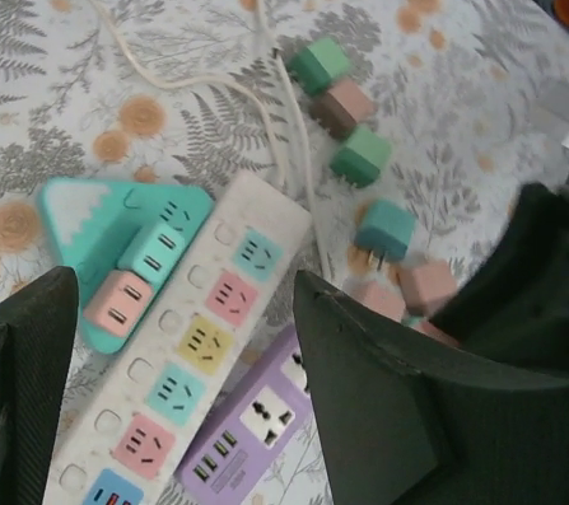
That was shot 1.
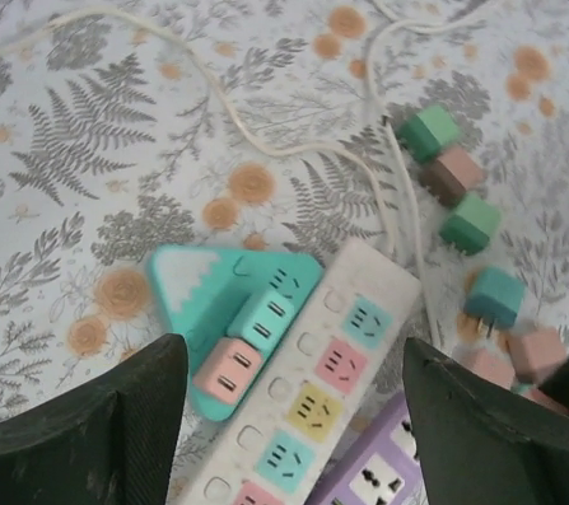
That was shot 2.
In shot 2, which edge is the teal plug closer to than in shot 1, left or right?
Right.
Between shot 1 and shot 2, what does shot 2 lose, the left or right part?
Right.
